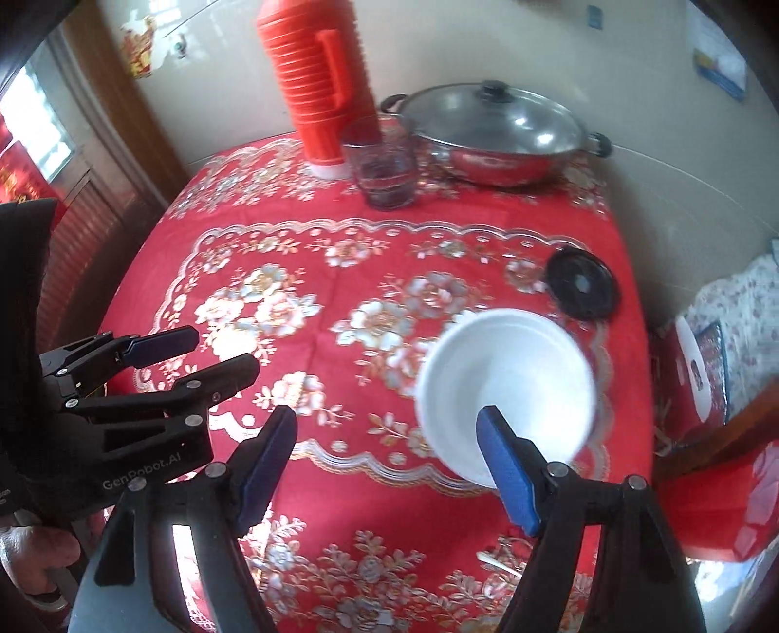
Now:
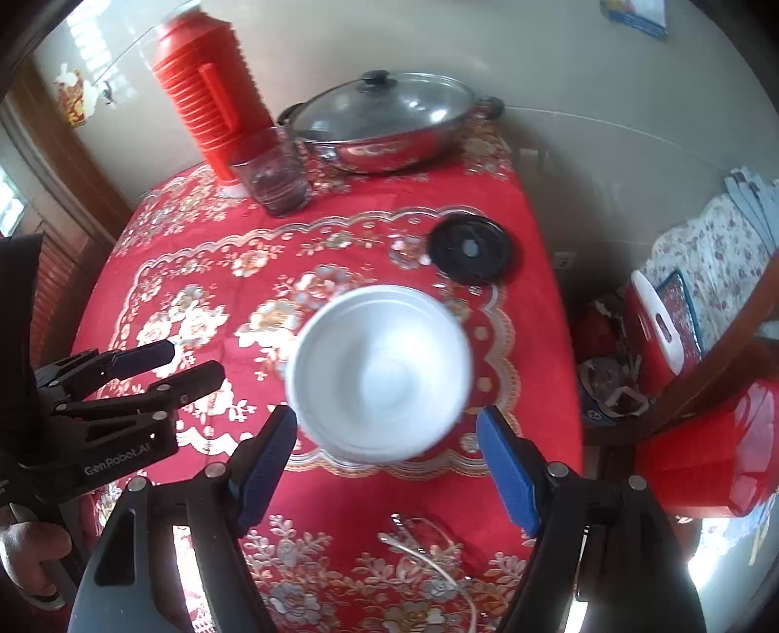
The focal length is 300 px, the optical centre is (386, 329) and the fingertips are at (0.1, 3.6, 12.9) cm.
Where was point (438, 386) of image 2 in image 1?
[557, 415]
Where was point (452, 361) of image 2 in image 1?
[576, 394]
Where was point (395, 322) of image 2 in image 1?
[526, 348]
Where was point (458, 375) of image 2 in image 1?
[583, 408]
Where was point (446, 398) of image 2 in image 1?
[569, 428]
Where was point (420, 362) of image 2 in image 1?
[545, 390]
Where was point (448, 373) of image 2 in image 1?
[571, 404]
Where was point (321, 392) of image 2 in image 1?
[446, 408]
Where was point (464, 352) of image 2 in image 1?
[591, 388]
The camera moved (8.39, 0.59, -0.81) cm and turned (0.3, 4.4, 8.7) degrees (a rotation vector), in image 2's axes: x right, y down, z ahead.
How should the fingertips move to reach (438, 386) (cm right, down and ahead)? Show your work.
Same point in image 1: (557, 415)
Lens distortion: too large to triangulate
Depth ≈ 21.2 cm
Right of the camera = (x - centre x) * depth / focal length = (438 - 386) * 21.2 / 300 = 3.7 cm
Down from the camera = (y - centre y) * depth / focal length = (386 - 329) * 21.2 / 300 = 4.0 cm
Offset = (right, down, depth) - fingertips = (3.7, 4.0, 21.2) - (0.1, 3.6, 12.9) = (3.6, 0.4, 8.3) cm
Would closing now pinch that exact spot? no
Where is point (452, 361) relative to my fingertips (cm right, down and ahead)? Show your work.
Same point in image 1: (576, 394)
Lens distortion: too large to triangulate
Depth ≈ 19.7 cm
Right of the camera = (x - centre x) * depth / focal length = (452 - 386) * 19.7 / 300 = 4.3 cm
Down from the camera = (y - centre y) * depth / focal length = (361 - 329) * 19.7 / 300 = 2.1 cm
Offset = (right, down, depth) - fingertips = (4.3, 2.1, 19.7) - (0.1, 3.6, 12.9) = (4.2, -1.5, 6.8) cm
Would closing now pinch that exact spot? no
